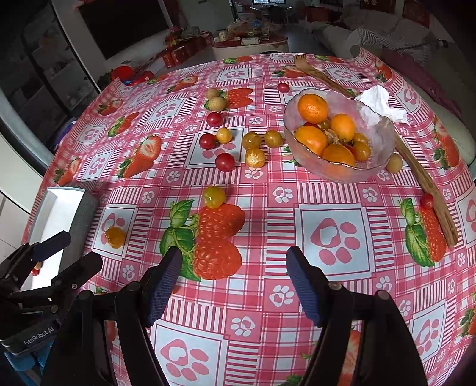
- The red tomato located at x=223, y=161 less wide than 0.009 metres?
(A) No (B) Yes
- (A)
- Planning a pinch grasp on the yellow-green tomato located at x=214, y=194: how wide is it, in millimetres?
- 20 millimetres.
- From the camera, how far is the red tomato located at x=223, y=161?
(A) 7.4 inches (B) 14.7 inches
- (A)
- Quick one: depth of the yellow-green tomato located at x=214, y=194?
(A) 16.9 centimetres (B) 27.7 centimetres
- (A)
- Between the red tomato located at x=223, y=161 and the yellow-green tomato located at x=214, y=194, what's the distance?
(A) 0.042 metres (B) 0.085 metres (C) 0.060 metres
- (A)
